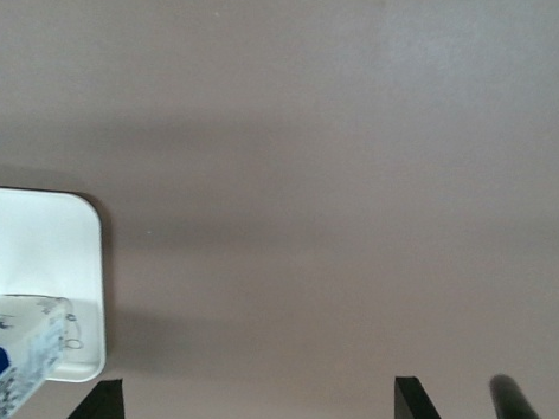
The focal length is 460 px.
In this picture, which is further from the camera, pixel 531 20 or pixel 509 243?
pixel 509 243

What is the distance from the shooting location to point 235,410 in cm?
52.6

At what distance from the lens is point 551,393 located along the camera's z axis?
1.630 feet

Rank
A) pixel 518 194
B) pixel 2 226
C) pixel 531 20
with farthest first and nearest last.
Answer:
pixel 2 226 > pixel 518 194 > pixel 531 20

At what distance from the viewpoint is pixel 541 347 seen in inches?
19.03

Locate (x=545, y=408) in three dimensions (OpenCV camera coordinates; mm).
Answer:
(300, 226, 502)

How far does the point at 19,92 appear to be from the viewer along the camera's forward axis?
448 mm

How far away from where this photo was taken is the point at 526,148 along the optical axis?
17.02 inches

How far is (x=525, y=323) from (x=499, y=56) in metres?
0.277

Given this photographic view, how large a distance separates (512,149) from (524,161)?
0.017 meters

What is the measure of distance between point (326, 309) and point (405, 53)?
0.875 ft

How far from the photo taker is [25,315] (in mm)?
446

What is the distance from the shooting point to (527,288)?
0.467 m

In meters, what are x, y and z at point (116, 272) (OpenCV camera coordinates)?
(-0.173, 0.068, 0.491)

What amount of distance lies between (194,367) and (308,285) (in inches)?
6.42

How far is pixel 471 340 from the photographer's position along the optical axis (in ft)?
1.595

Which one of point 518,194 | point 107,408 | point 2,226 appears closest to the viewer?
point 107,408

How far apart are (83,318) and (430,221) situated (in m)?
0.384

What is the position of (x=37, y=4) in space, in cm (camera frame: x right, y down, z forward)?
(-22.3, -18.9, 42.7)

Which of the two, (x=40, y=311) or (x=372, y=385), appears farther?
(x=372, y=385)

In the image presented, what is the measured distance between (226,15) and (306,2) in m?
0.073

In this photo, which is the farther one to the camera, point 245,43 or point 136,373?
point 136,373

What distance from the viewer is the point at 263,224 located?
1.533 feet
